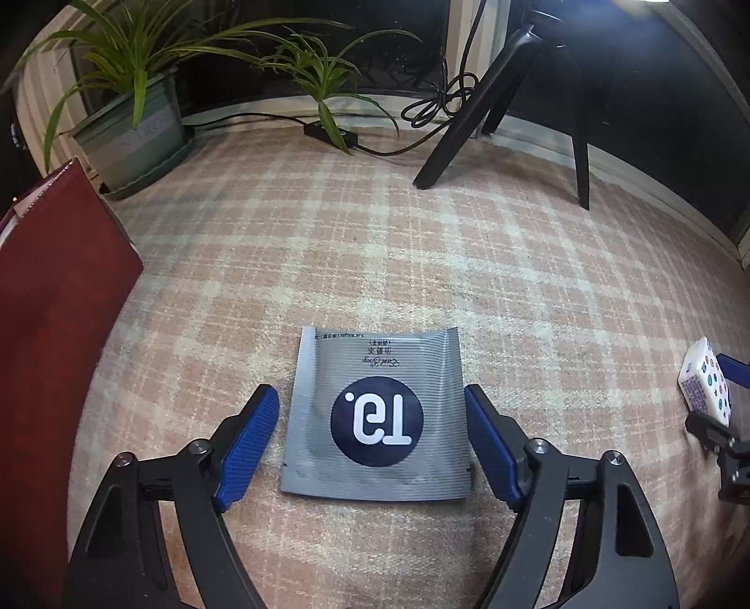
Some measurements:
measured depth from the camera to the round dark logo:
110 millimeters
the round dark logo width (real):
37 millimeters
